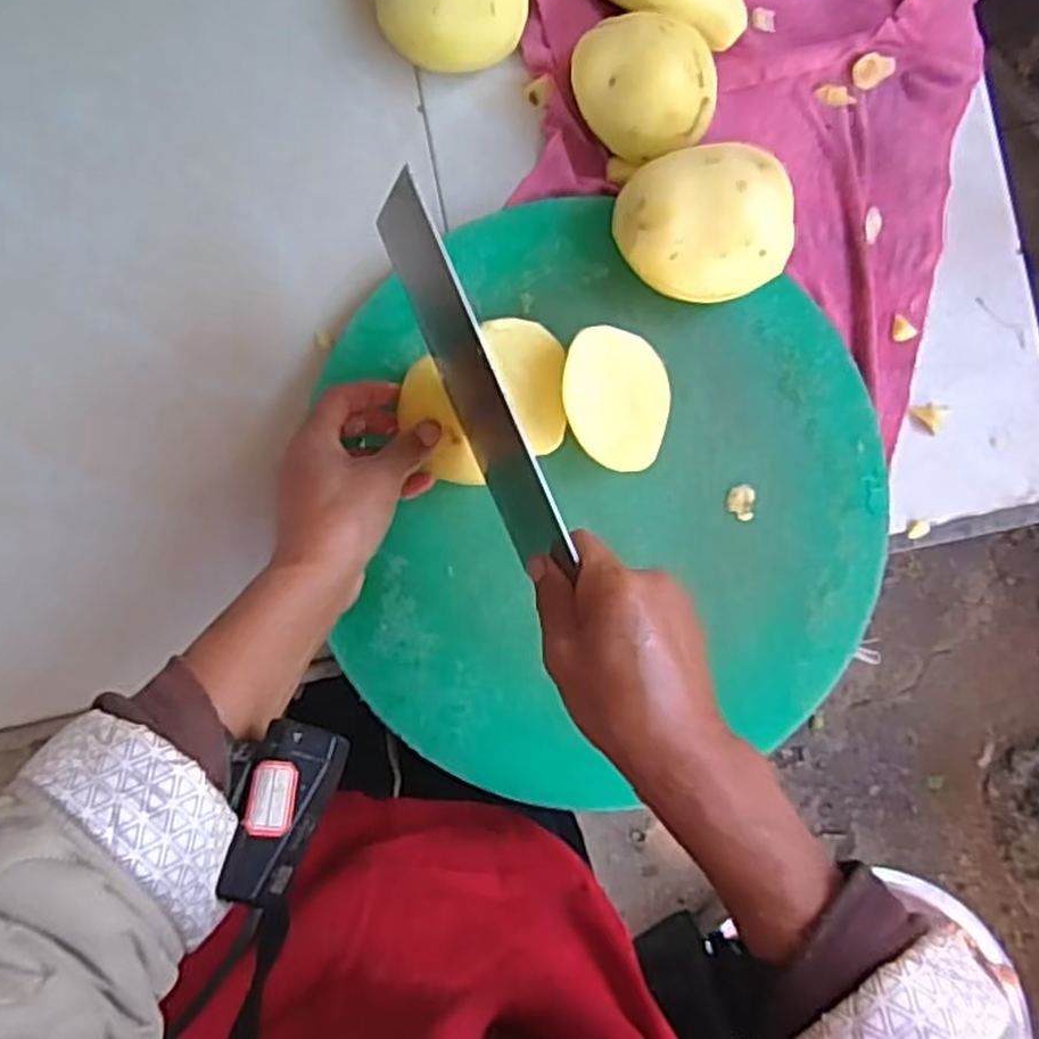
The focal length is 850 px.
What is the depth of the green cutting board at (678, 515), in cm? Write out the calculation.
Opposite edges: (600, 198), (600, 810)
True span ≈ 42.4 cm
Span in the image = 810 - 198 = 612 px
Distance from the camera = focal length · true span / span in the image = 850 · 42.4 / 612 = 58.9 cm
